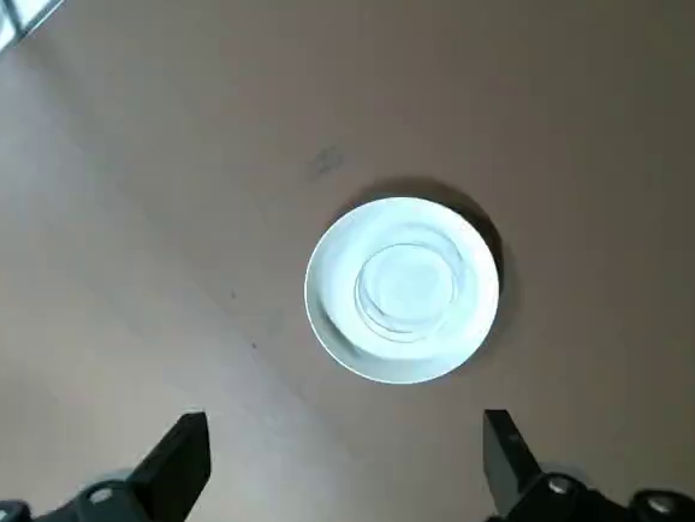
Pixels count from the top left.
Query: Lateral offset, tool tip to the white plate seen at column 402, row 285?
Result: 33 millimeters right
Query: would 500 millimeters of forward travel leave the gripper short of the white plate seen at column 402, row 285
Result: No
